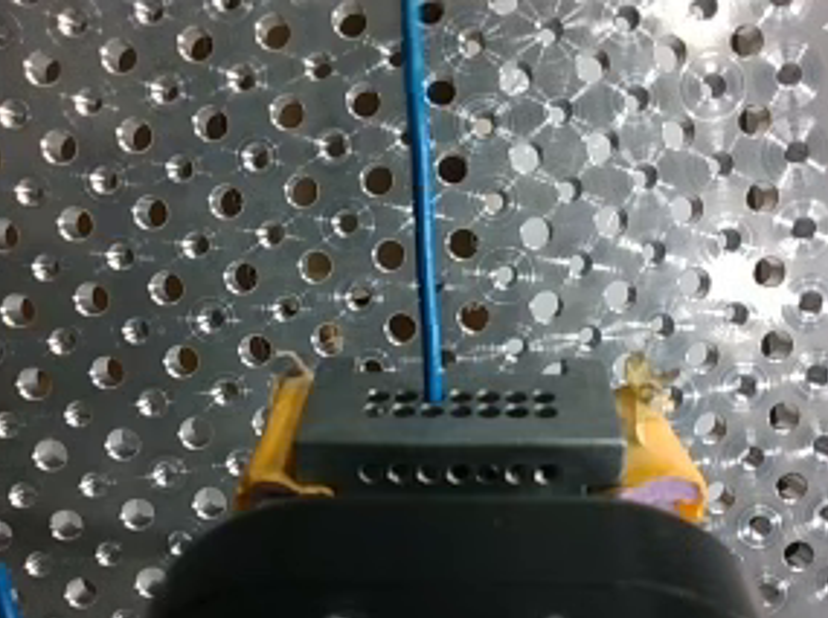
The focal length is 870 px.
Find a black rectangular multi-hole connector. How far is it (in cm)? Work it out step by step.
Location: (521, 433)
Edge pixels: (300, 427), (620, 427)
Size in pixels = 620 − 300 = 320 px
Real size ≈ 4.0 cm
Depth = focal length × real size ÷ size in pixels = 870 × 4.0 ÷ 320 = 10.9 cm
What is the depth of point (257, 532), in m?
0.08
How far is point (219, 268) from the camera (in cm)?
23.2
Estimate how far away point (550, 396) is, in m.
0.12
